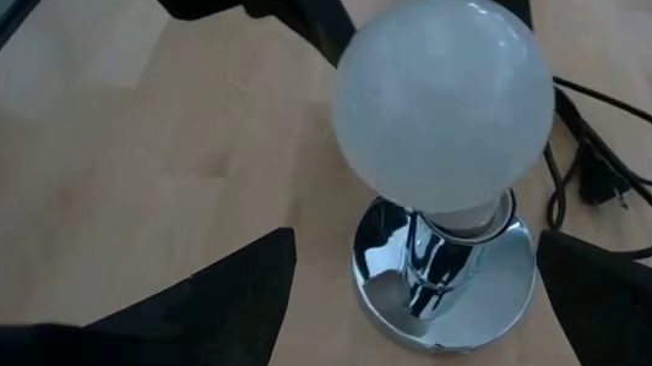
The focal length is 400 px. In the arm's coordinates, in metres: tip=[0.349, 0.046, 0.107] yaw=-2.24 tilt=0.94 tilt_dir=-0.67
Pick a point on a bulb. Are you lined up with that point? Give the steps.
Bulb: pixel (443, 109)
Going straight down, the gripper lands at: (399, 329)
Error right in the picture ≈ 0.003 m
Error up in the picture ≈ 0.017 m
Picture right, in the arm's axes = (cos(yaw), sin(yaw)) = (cos(-2.24), sin(-2.24)) = (-0.620, -0.784)
Picture up, in the arm's axes = (-sin(yaw), cos(yaw)) = (0.784, -0.620)
Move = error right * picture right + error up * picture up = 0.003 * (-0.620, -0.784) + 0.017 * (0.784, -0.620) = (0.011, -0.013) m
New position = tip + move = (0.349, 0.046) + (0.011, -0.013) = (0.360, 0.033) m
Distance to move = sqrt(0.011^2 + (-0.013)^2) = 0.017 m
Lined up (within 0.02 m)? 0.017 < 0.02, so yes
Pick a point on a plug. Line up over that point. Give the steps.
Plug: pixel (603, 184)
Going straight down, the gripper lands at: (399, 329)
Error right in the picture ≈ 0.126 m
Error up in the picture ≈ 0.084 m
Picture right, in the arm's axes = (cos(yaw), sin(yaw)) = (cos(-2.24), sin(-2.24)) = (-0.620, -0.784)
Picture up, in the arm's axes = (-sin(yaw), cos(yaw)) = (0.784, -0.620)
Move = error right * picture right + error up * picture up = 0.126 * (-0.620, -0.784) + 0.084 * (0.784, -0.620) = (-0.012, -0.151) m
New position = tip + move = (0.349, 0.046) + (-0.012, -0.151) = (0.337, -0.105) m
Distance to move = sqrt((-0.012)^2 + (-0.151)^2) = 0.151 m
Already lined up (within 0.02 m)? 0.151 >= 0.02, so no
